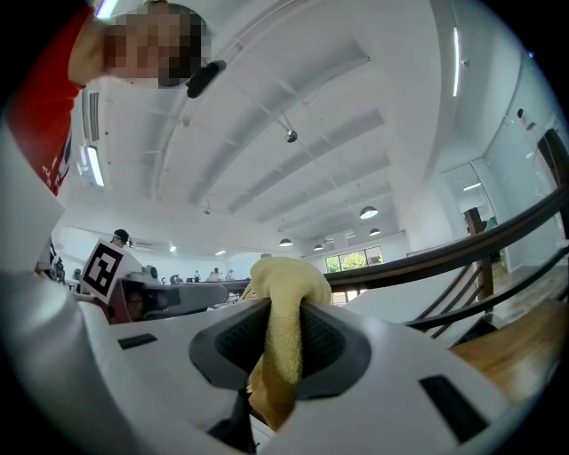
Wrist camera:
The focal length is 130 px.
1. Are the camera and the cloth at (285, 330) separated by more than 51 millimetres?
yep
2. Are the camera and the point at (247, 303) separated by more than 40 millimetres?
yep
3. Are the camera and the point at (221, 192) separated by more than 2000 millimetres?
yep
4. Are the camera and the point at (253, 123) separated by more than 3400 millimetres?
nope
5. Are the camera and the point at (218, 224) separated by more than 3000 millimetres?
yep
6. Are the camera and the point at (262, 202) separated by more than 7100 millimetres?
nope
